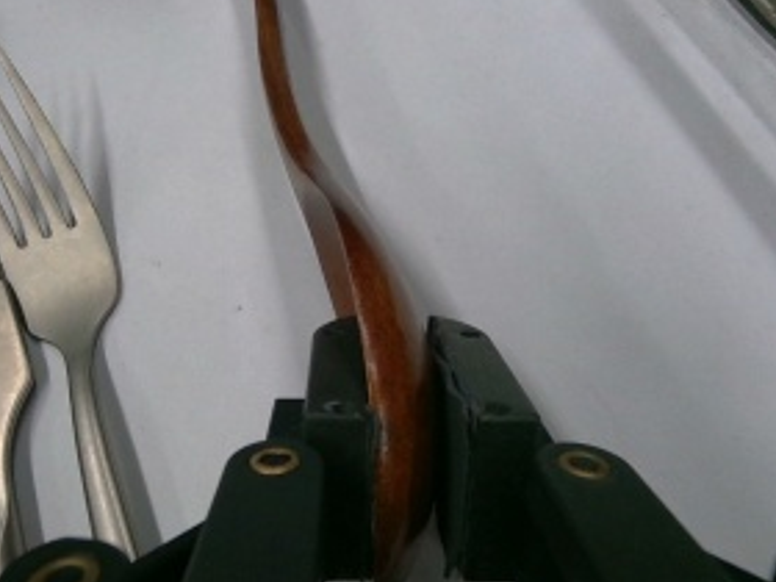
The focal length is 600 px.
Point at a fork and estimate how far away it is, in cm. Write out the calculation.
Position in the image: (51, 245)
Opposite edges: (22, 314), (118, 278)
Size in the image = sqrt((118 - 22)^2 + (314 - 278)^2) = 103 px
True size ≈ 2.2 cm
Depth = focal length * true size / size in the image = 600 * 2.2 / 103 = 12.8 cm
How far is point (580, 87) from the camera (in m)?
0.135
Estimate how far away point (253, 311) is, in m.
0.123
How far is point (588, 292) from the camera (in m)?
0.116
